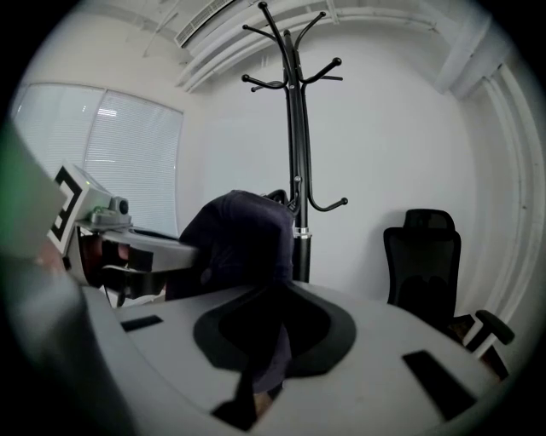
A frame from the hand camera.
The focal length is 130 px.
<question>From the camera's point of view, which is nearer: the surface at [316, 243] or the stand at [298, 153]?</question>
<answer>the stand at [298, 153]</answer>
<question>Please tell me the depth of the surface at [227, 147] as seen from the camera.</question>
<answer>roughly 1220 millimetres</answer>
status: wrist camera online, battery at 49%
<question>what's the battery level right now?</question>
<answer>The battery is at 49%.</answer>
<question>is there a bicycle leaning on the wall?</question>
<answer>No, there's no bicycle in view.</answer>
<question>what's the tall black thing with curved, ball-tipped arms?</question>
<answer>It's a coat rack.</answer>
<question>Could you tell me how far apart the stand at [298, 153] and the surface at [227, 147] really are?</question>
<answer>roughly 1257 millimetres</answer>
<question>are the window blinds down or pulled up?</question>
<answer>The window blinds are down.</answer>
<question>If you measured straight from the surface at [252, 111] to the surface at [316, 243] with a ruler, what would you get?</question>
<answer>roughly 1356 millimetres</answer>
